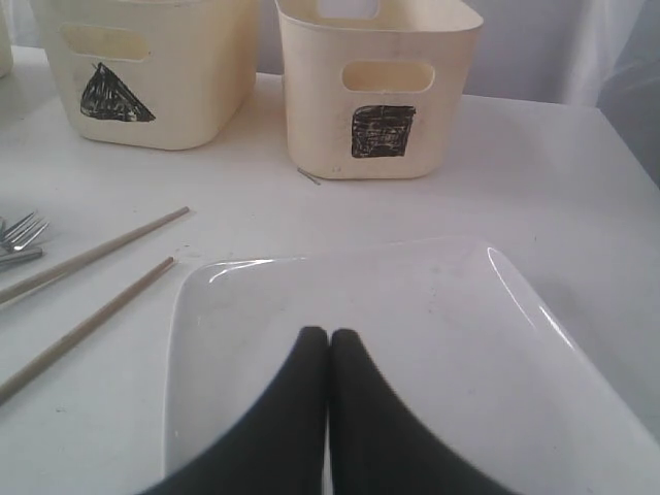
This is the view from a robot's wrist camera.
For this image, determine the depth of the spot at <534, 326>. (Unit: mm)
Estimated at 356 millimeters.
Quick one: the spot at <529, 323> or the spot at <62, 92>, which is farther out from the camera?
The spot at <62, 92>, it's more distant.
Find the depth of the spot at <536, 418>. (Unit: mm)
298 millimeters from the camera.
how far the spot at <62, 92> from the spot at <534, 326>
(Unit: mm)
I get 479 millimeters.
Could you estimate how much farther the spot at <327, 291> is from the camera than the spot at <499, 400>? (Unit: mm)
by 71 millimeters
